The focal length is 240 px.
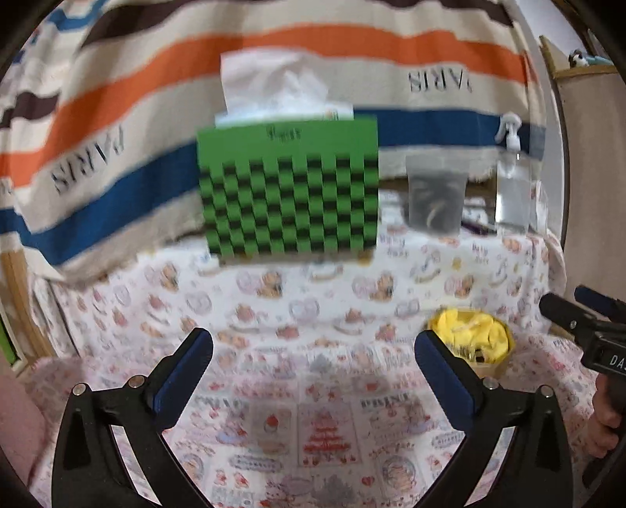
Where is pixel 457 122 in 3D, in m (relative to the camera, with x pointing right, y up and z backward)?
(0.221, 0.211, -0.270)

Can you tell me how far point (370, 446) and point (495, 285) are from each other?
0.283 m

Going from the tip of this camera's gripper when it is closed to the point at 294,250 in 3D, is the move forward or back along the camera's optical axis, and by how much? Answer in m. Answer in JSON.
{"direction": "forward", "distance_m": 0.106}

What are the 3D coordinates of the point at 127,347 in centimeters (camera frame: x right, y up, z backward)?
(-29.2, -13.7, -28.0)

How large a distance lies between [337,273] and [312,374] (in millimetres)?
121

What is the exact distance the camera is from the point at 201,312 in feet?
0.905

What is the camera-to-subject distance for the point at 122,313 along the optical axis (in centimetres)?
27.0

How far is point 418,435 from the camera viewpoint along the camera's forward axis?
0.523 ft

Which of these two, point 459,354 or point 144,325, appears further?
point 144,325

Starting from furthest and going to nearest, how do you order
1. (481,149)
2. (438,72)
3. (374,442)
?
(481,149)
(438,72)
(374,442)

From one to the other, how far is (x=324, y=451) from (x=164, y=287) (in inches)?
10.30

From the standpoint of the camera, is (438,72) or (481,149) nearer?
(438,72)

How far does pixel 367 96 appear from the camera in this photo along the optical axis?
0.274 meters

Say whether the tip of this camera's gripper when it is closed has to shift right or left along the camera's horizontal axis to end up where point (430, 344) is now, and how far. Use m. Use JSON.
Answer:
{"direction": "right", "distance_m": 0.053}

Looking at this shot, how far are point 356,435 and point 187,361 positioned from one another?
0.574ft

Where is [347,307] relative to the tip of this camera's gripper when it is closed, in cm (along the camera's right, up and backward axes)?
(4.3, -2.1, -15.1)

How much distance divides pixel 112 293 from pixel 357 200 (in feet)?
1.163

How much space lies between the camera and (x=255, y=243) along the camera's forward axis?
23.2 cm

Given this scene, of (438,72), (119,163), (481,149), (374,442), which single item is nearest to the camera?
(374,442)

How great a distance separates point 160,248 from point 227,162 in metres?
0.151

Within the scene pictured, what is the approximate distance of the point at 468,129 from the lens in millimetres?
270

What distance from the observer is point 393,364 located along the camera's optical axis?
0.852 feet

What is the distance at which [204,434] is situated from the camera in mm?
163

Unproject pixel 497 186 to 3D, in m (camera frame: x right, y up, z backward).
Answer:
(0.312, 0.126, -0.299)

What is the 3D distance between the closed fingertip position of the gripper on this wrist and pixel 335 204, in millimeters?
127

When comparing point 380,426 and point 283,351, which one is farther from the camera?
point 283,351

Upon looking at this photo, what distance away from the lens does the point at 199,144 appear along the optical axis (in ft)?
0.630
